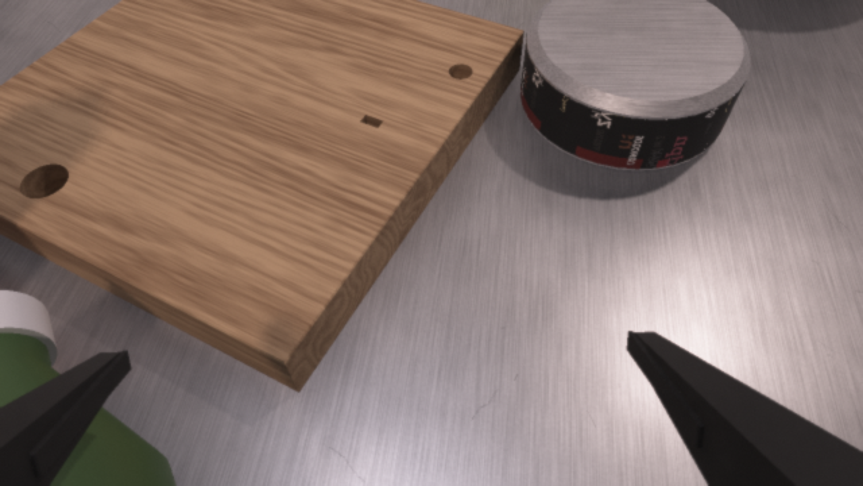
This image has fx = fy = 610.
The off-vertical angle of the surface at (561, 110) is 0 degrees.
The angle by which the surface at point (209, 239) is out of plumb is 90 degrees.
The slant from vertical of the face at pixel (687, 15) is 90 degrees.
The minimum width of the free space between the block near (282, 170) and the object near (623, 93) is 0.5 cm.
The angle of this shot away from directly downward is 36 degrees.
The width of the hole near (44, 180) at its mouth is 1.6 cm.
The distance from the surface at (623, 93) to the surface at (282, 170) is 12.3 cm.
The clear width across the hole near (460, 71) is 1.0 cm.
